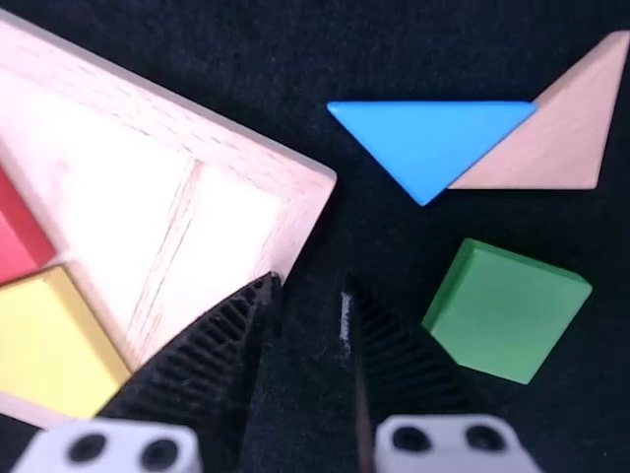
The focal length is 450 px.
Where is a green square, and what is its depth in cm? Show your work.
Pixel: (504, 305)
Edges: (443, 282), (558, 339)
Size in the image = sqrt((558 - 443)**2 + (339 - 282)**2) = 128 px
True size ~ 3.5 cm
Depth = focal length * true size / size in the image = 450 * 3.5 / 128 = 12.3 cm
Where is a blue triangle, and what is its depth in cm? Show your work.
Pixel: (427, 143)
Edges: (432, 101), (432, 199)
Size in the image = 199 - 101 = 98 px
True size ~ 2.4 cm
Depth = focal length * true size / size in the image = 450 * 2.4 / 98 = 11.0 cm
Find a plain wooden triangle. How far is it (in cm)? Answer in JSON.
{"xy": [554, 152], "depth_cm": 10.6}
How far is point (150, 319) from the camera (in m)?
0.139
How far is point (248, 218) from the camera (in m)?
0.125
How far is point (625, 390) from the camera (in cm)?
14.4
